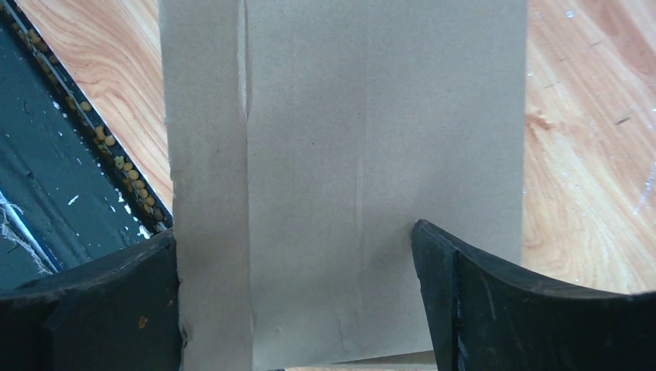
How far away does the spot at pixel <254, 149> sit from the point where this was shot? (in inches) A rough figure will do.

about 5 in

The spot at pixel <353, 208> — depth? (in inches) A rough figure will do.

about 6 in

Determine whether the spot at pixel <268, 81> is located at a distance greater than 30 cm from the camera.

no

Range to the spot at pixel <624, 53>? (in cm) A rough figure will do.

about 18 cm

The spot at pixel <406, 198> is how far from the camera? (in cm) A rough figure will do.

about 15 cm

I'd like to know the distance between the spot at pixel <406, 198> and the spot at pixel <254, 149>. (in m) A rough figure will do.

about 0.07 m

